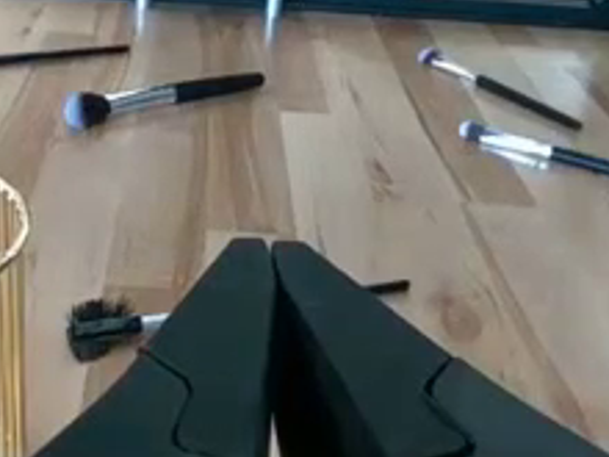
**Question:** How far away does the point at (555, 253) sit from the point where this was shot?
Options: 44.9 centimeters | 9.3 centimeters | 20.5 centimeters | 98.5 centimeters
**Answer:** 44.9 centimeters

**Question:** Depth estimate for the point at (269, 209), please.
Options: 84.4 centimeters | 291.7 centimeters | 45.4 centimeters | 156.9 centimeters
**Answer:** 45.4 centimeters

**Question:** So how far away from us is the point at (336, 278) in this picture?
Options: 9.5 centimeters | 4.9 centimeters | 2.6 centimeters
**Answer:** 9.5 centimeters

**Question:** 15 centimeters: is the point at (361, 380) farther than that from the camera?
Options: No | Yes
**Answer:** No

